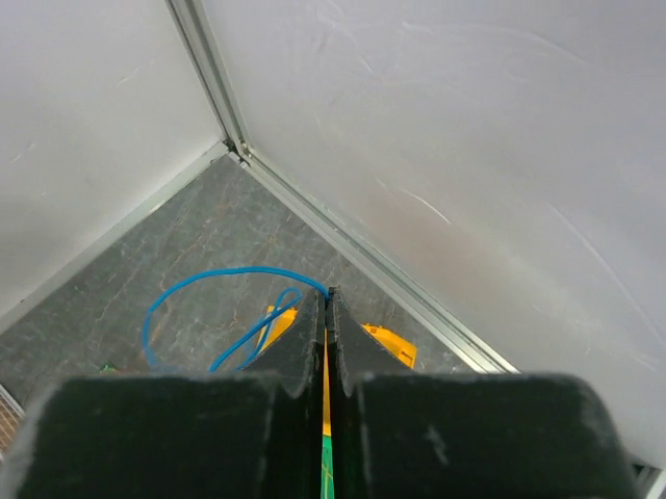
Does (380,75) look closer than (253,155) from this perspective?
Yes

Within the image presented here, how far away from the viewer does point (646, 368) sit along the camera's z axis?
33.8cm

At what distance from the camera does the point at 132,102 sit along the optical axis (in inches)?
20.13

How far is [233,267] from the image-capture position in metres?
0.574

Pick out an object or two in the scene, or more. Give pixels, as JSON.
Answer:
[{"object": "yellow bin", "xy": [387, 343]}]

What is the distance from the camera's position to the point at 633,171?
8.80 inches

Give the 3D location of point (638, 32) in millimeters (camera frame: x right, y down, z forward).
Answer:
(135, -96, 177)

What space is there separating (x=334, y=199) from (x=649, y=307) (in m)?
0.388

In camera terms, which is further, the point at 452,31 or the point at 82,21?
the point at 82,21

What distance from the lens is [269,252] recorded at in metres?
0.581

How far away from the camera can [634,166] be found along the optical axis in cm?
22.1

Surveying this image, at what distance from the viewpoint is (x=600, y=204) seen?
255mm

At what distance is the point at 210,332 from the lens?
0.539m

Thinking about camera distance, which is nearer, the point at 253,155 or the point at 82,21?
the point at 82,21

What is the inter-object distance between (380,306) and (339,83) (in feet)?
0.955

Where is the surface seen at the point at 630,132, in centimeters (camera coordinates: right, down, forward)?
(15.6, -6.1, 21.0)

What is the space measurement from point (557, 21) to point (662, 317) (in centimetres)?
22.0

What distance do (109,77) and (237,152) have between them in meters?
0.230
